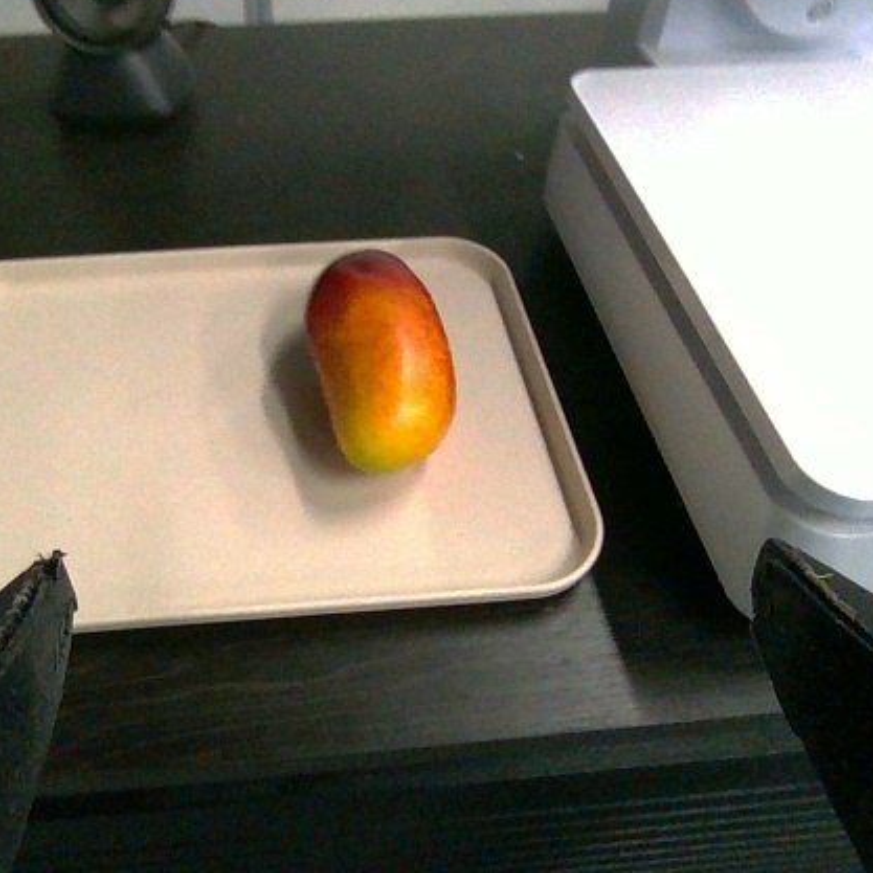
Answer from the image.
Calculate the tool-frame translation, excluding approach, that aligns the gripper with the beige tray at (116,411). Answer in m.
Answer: 0.110 m to the left; 0.139 m down
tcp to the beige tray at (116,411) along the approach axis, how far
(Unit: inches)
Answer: ~10.2 in
